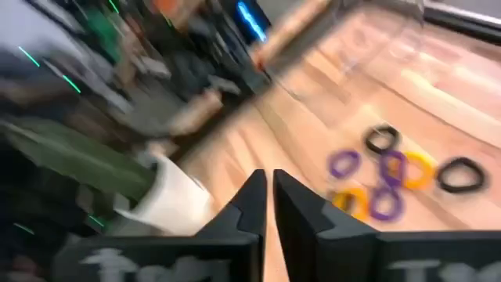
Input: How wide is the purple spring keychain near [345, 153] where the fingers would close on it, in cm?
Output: Looks like 5.5 centimeters.
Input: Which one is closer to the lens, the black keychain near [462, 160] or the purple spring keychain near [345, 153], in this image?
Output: The black keychain is closer.
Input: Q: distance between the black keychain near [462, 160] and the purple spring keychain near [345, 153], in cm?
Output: Close to 15.7 centimeters.
